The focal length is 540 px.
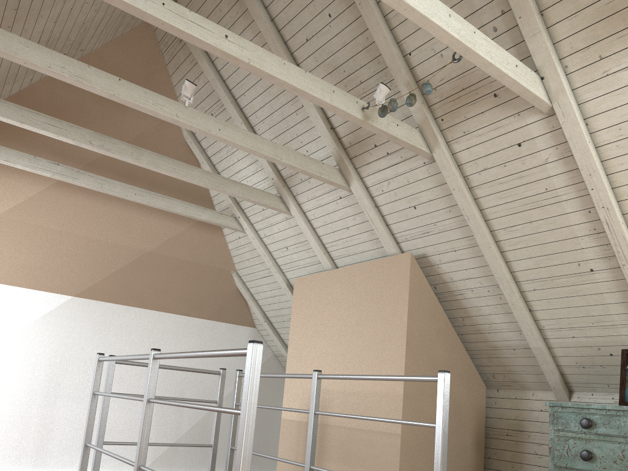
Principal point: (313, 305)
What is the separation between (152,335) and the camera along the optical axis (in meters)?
4.35

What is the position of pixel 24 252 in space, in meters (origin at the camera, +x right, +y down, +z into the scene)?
(-1.99, -0.36, 3.71)

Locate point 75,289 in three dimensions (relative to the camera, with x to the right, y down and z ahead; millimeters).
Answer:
(-1769, -118, 4004)

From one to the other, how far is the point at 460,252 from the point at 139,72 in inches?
91.3

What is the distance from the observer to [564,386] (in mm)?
2947

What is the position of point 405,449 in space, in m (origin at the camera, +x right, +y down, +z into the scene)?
(0.48, 0.76, 2.84)

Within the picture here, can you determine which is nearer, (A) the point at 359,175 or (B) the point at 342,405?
(A) the point at 359,175

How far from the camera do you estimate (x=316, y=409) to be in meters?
2.55

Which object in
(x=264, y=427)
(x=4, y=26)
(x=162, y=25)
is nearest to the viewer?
(x=162, y=25)

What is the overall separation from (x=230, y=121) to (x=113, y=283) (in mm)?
1573

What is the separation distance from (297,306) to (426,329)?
3.60ft

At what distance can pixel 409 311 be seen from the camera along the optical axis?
9.71 ft

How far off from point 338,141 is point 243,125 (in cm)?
71

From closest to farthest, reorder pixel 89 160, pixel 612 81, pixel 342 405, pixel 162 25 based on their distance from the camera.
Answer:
pixel 162 25 < pixel 612 81 < pixel 342 405 < pixel 89 160

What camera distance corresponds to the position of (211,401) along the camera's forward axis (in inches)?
124

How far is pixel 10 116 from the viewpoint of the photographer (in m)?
2.59

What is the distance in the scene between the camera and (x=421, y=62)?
236cm

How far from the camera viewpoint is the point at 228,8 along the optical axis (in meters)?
2.87

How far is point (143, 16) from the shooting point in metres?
1.79

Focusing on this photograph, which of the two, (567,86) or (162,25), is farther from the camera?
(567,86)

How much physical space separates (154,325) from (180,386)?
1.81 feet

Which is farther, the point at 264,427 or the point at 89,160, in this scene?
the point at 264,427

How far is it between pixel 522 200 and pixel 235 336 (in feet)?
9.72
